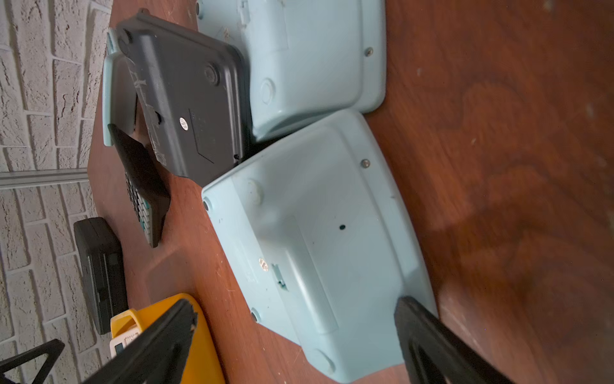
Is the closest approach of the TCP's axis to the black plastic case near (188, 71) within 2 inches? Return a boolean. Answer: false
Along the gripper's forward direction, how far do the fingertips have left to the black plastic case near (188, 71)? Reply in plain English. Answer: In the gripper's forward direction, the gap from the tips to the black plastic case near (188, 71) measures 8.4 centimetres.
